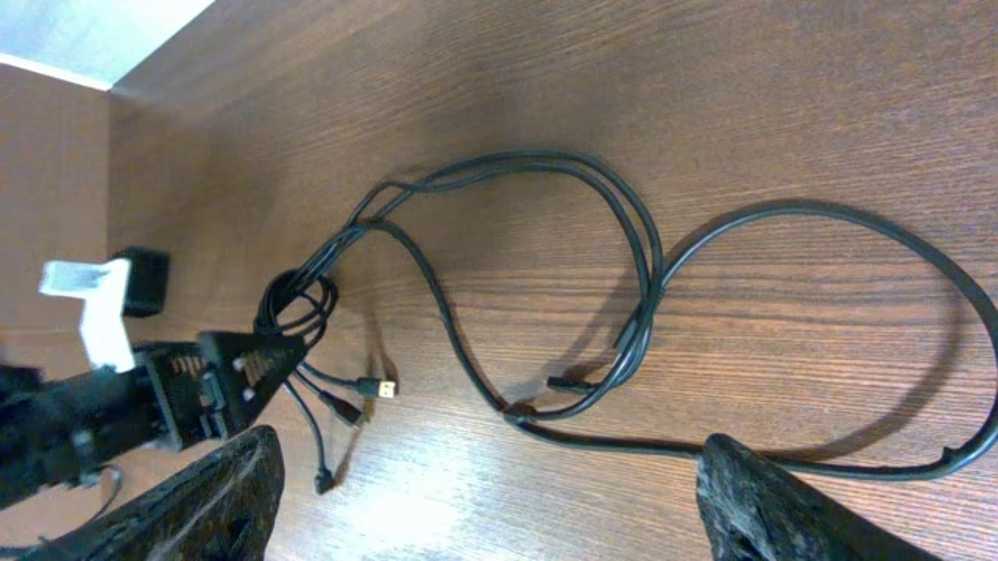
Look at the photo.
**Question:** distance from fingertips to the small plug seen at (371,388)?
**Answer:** 14.2 in

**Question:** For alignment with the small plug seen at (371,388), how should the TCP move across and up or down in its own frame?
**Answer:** 4.2 in to the left, then 7.7 in down

